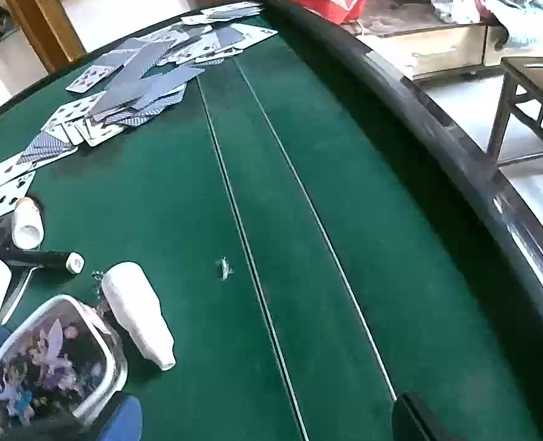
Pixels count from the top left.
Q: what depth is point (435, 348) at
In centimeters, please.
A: 17.2 centimeters
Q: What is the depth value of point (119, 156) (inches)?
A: 13.0 inches
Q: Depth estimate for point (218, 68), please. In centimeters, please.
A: 40.0 centimeters
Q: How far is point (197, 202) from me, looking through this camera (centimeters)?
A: 26.7 centimeters
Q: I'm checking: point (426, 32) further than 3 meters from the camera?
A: No
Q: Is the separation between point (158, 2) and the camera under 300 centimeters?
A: Yes
